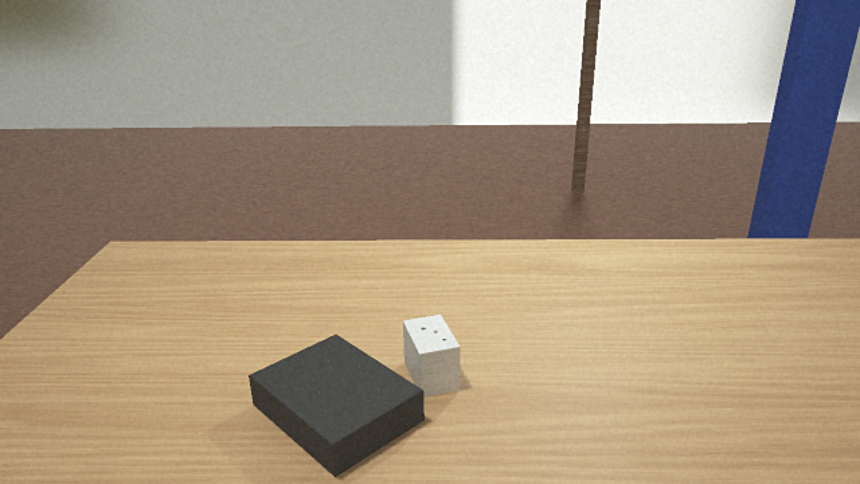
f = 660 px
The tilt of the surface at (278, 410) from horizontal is 89°.
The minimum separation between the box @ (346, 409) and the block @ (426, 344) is 2.0 centimetres.
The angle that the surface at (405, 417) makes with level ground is 90°.
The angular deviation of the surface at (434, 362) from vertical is 0°.
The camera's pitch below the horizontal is 24°.
